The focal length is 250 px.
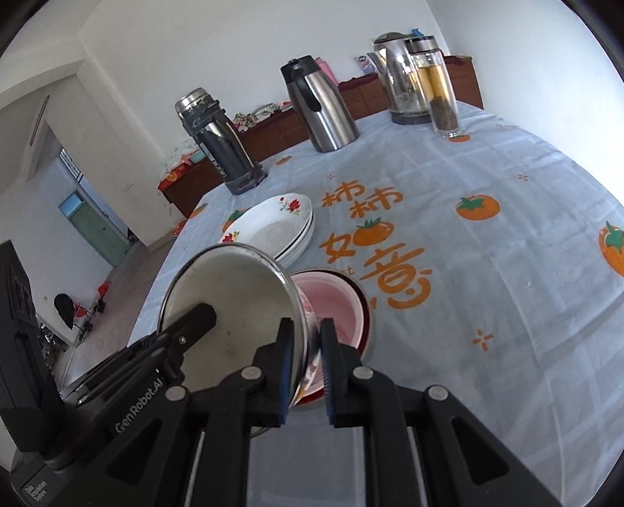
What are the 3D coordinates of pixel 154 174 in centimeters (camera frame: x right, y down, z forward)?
(-213.7, -110.0, 273.9)

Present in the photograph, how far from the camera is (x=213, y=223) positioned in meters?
0.616

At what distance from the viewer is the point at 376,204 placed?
1.165ft

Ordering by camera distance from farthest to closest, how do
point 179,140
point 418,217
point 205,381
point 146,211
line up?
1. point 146,211
2. point 179,140
3. point 418,217
4. point 205,381

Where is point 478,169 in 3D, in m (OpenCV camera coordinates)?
(0.262, -0.135, 0.306)

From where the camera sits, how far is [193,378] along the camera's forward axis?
0.442 feet

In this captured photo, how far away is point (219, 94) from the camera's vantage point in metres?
2.139

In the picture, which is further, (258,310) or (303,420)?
(303,420)

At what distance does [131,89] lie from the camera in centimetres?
190.4

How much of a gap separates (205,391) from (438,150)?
1.595 feet

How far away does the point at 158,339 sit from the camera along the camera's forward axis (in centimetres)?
11.1

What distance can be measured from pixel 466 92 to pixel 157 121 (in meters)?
3.422

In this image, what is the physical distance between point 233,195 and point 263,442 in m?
0.646

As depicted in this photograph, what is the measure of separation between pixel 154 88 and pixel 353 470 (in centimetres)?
338.5

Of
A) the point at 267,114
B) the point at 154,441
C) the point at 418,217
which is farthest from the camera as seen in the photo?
the point at 267,114

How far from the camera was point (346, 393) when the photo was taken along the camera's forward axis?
7.1 cm

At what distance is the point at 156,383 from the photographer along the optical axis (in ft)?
0.240

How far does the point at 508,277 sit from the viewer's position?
0.184 metres

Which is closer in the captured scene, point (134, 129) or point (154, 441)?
point (154, 441)

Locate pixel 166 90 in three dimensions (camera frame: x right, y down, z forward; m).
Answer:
(-1.655, -1.918, 2.020)

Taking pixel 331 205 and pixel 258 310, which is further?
pixel 331 205

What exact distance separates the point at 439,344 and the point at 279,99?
8.826ft

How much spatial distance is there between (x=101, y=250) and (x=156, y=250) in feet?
7.736
